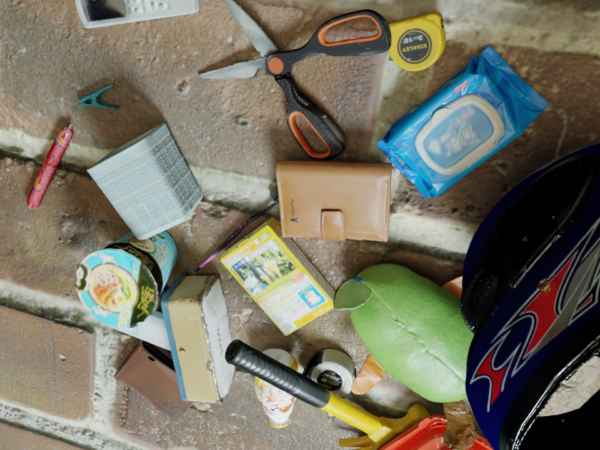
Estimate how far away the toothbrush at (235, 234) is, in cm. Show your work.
Opposite edges: (277, 189), (197, 272)
True size across the view ≈ 15.1 cm
Apparent size = √((277 − 197)² + (272 − 189)²) = 115 px
Focal length ≈ 570 px
Depth = focal length × true size ÷ apparent size = 570 × 15.1 ÷ 115 = 74.8 cm
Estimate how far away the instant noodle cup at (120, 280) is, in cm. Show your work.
Opposite edges: (75, 272), (171, 272)
True size across the view ≈ 12.6 cm
Apparent size = 171 − 75 = 96 px
Depth = focal length × true size ÷ apparent size = 570 × 12.6 ÷ 96 = 74.8 cm
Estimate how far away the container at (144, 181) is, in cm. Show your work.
Opposite edges: (124, 143), (171, 228)
True size across the view ≈ 12.0 cm
Apparent size = √((171 − 124)² + (228 − 143)²) = 97 px
Depth = focal length × true size ÷ apparent size = 570 × 12.0 ÷ 97 = 70.5 cm
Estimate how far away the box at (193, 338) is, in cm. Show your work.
Opposite edges: (187, 273), (211, 403)
True size across the view ≈ 18.0 cm
Apparent size = √((211 − 187)² + (403 − 273)²) = 132 px
Depth = focal length × true size ÷ apparent size = 570 × 18.0 ÷ 132 = 77.7 cm
